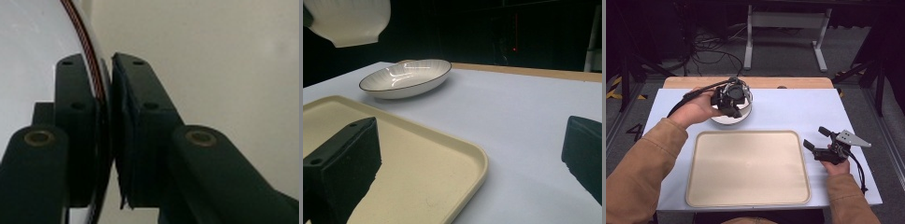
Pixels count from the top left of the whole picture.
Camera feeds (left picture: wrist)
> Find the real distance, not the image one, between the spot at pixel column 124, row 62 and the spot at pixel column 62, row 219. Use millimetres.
61 mm.
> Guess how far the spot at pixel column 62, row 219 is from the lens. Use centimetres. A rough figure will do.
5 cm.
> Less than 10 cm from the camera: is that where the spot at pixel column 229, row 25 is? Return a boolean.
False
